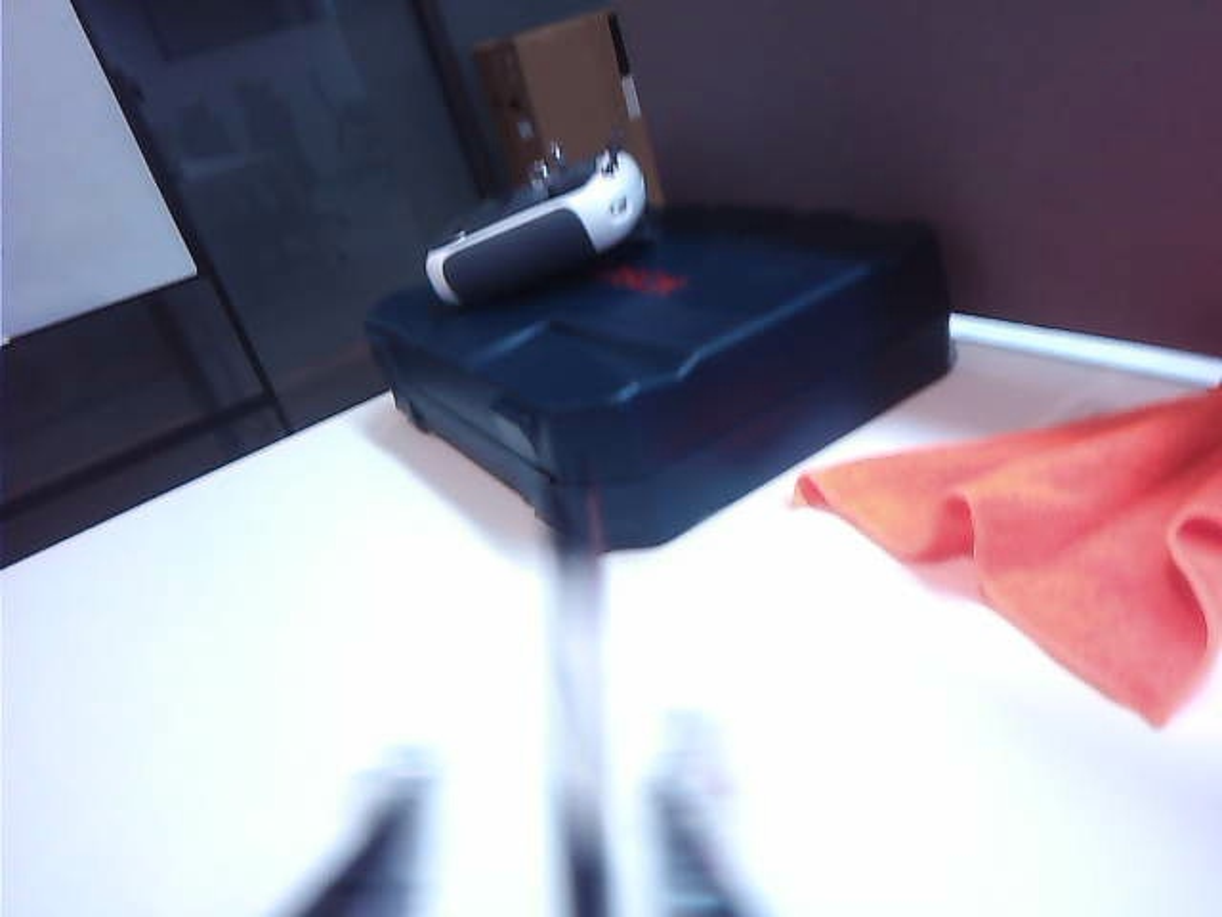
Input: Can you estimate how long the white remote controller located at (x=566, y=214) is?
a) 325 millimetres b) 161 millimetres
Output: b)
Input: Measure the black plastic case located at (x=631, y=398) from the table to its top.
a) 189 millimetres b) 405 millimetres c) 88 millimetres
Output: c)
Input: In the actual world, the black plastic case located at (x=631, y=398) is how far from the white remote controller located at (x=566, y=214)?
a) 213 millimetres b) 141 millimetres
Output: a)
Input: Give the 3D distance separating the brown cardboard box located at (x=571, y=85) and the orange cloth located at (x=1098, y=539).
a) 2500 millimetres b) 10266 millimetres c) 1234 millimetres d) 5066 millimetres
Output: a)
